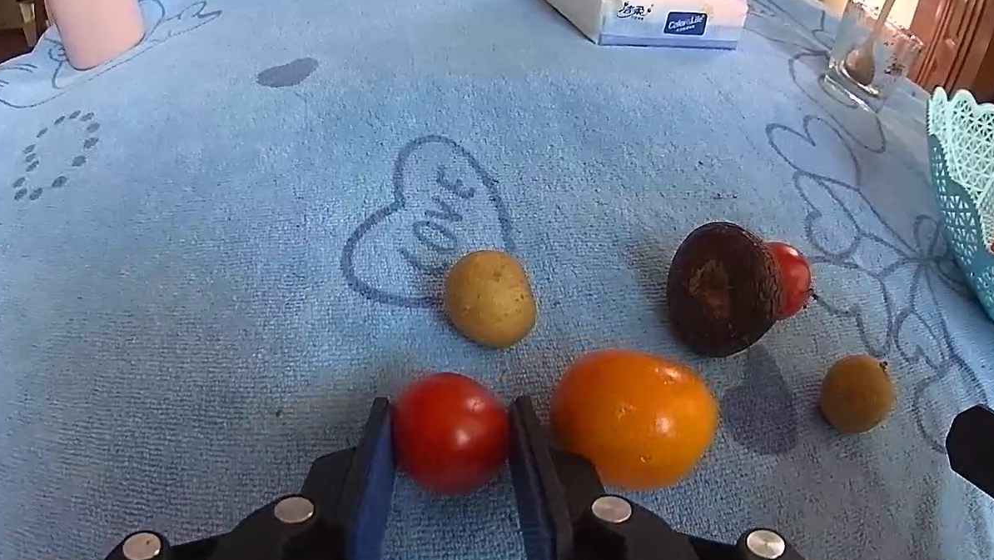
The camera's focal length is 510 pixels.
From the camera's view, which side of the small brown fruit seen at (857, 394) should you push, right or left, to slide it toward the orange seen at (633, 417)?
right

Suppose the frame were flipped horizontally; would the dark avocado then be rightward of the yellow-green fruit seen at (489, 297)?
no

If a hook dragged the small brown fruit seen at (857, 394) horizontally until it reached the nearer side edge of the picture, would it move left or right?
right

Which side of centre would the dark avocado appear on in a copy of this photo wrongly mirrored left-to-right once, right or left?
left

